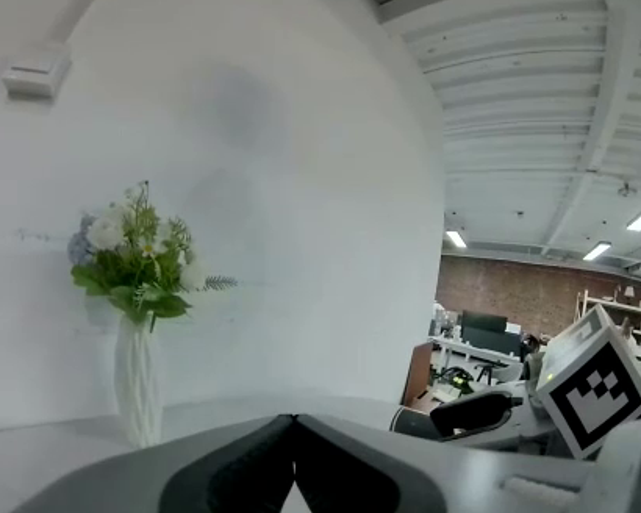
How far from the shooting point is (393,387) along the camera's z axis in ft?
3.857

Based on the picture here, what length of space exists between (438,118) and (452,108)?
36.4 cm

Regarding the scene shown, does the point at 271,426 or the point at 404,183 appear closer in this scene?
the point at 271,426

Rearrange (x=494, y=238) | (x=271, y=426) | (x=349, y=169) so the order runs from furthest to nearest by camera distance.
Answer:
1. (x=494, y=238)
2. (x=349, y=169)
3. (x=271, y=426)

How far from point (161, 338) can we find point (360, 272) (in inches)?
25.84

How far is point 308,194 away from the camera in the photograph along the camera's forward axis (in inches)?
25.02

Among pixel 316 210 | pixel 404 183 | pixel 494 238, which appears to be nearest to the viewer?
pixel 316 210

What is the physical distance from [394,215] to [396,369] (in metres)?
0.810

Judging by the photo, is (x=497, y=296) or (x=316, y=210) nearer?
(x=316, y=210)

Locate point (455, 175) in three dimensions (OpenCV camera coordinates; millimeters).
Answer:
(1793, -1112, 2995)

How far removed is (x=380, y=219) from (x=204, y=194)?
690mm

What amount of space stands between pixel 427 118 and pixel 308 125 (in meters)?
1.271

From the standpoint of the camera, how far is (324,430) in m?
0.078

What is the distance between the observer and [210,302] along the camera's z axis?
429 millimetres

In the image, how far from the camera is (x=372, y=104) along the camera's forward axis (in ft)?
2.977

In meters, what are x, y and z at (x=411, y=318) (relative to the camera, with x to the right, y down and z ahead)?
(0.528, 0.338, 1.284)

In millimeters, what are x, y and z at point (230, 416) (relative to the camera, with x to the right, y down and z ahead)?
(-173, 312, 370)

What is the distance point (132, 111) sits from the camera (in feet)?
1.031

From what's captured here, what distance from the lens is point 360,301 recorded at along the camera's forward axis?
0.844m

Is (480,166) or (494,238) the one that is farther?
(494,238)

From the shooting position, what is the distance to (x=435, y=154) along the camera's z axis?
5.161ft

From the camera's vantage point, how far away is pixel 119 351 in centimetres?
23.2

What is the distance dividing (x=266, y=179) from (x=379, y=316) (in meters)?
0.716
